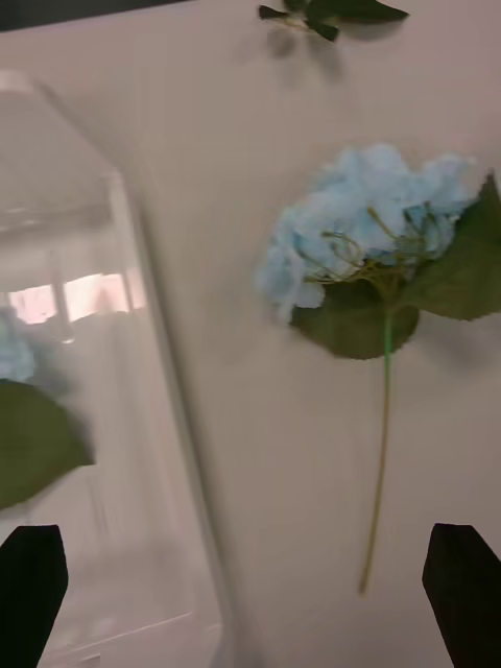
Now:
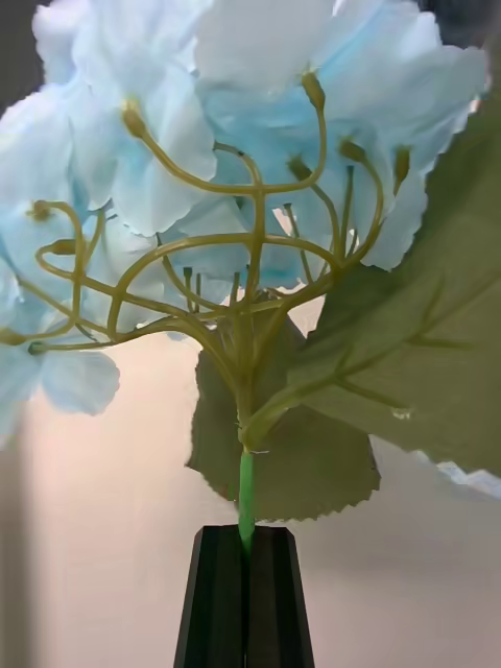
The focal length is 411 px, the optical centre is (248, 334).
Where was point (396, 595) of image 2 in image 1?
[412, 353]
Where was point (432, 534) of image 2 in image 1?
[440, 322]
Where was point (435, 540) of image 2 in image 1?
[441, 326]
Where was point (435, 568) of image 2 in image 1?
[438, 341]
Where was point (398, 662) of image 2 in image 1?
[407, 385]
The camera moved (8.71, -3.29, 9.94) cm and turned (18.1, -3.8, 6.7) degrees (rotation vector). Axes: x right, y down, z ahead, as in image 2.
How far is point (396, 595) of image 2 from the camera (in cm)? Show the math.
Same point in image 1: (412, 353)
Lens distortion: small
Corrected for the turn = (412, 353) rotated by (-18.1, 3.8, -6.7) degrees = (465, 469)
Parallax in y = 469 - 595 = -126 px
Pixels from centre = 469 - 334 = 135 px
Depth = (focal length · move down - pixels from centre · move ahead) / parallax = (411 · (-3.29) - 135 · 9.94) / (-126) = (-1352.19 - 1341.9) / (-126) = -2694.09 / (-126) = 21.4 cm
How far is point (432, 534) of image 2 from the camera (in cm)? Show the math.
Same point in image 1: (440, 322)
Lens distortion: small
Corrected for the turn = (440, 322) rotated by (-18.1, 3.8, -6.7) degrees = (487, 431)
Parallax in y = 431 - 534 = -103 px
Pixels from centre = 431 - 334 = 97 px
Depth = (focal length · move down - pixels from centre · move ahead) / parallax = (411 · (-3.29) - 97 · 9.94) / (-103) = (-1352.19 - 964.18) / (-103) = -2316.37 / (-103) = 22.5 cm
